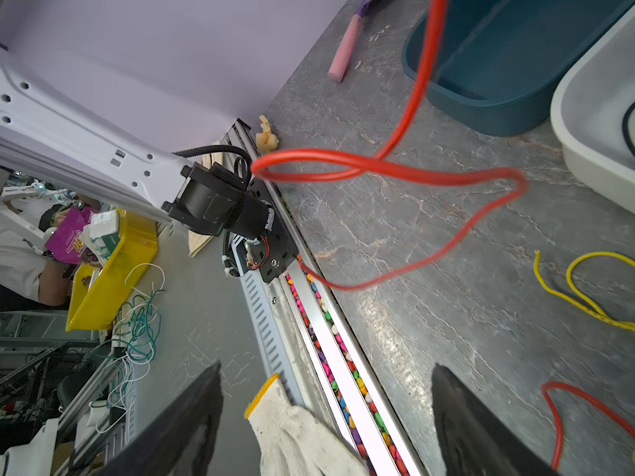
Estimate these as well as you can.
The depth at the spot at pixel (604, 283) is 19 centimeters.
The spot at pixel (138, 326) and the spot at pixel (604, 283) sit about 76 centimeters from each other.
The direct distance between the spot at pixel (358, 354) and the spot at pixel (339, 263) works out to 10 centimeters.
Measured from the camera, the spot at pixel (138, 326) is 62 centimeters away.
Seen from the camera, the spot at pixel (358, 354) lies at a depth of 29 centimeters.
In this image, the depth of the spot at pixel (286, 131) is roughly 51 centimeters.
A straight line from the spot at pixel (286, 131) to the spot at pixel (523, 157) would be 38 centimeters long.
The spot at pixel (339, 263) lies at roughly 34 centimeters from the camera.
